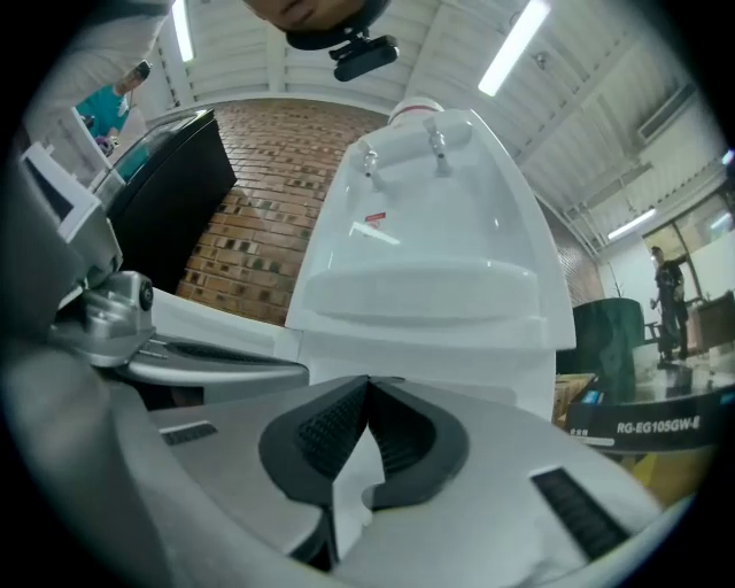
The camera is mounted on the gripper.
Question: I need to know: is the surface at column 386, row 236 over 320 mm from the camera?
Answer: nope

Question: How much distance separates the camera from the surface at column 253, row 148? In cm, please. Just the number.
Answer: 79.9

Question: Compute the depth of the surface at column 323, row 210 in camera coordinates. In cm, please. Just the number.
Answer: 27.0

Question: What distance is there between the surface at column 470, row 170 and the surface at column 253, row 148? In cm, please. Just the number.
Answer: 129.1

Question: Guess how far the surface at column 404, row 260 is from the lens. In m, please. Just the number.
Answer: 0.204

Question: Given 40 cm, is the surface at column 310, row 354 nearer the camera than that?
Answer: yep

